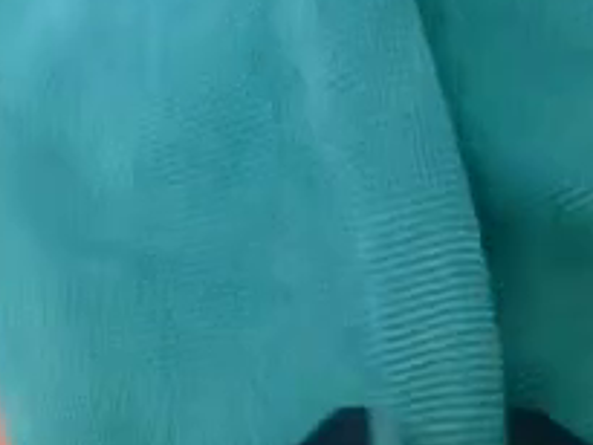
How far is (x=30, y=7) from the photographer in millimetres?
163

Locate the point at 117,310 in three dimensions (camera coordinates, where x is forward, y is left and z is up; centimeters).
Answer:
(14.7, 2.7, -1.4)

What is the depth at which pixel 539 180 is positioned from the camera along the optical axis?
111 mm

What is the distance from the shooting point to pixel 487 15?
117 millimetres

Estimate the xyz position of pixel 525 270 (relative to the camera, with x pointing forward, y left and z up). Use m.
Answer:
(0.113, -0.028, -0.006)

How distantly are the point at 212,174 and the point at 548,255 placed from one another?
0.051 metres

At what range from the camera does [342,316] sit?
4.75 inches

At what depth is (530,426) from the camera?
96 mm

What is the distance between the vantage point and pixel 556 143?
11.0 centimetres

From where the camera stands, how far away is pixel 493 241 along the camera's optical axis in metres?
0.114

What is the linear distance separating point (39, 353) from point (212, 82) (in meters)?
0.055

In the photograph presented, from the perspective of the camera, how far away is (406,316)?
10.6 cm

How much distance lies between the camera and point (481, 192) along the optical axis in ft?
0.376

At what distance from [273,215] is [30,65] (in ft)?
0.189

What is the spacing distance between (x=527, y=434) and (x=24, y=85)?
107 mm

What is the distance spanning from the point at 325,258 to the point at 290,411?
2.2 cm

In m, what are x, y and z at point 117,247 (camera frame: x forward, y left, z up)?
(0.148, 0.027, -0.004)
